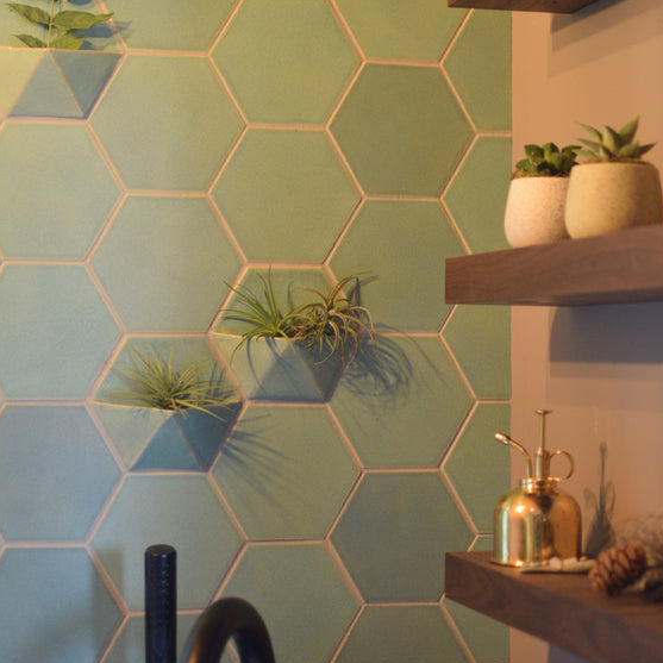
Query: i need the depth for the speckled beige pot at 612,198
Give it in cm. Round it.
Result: 158 cm
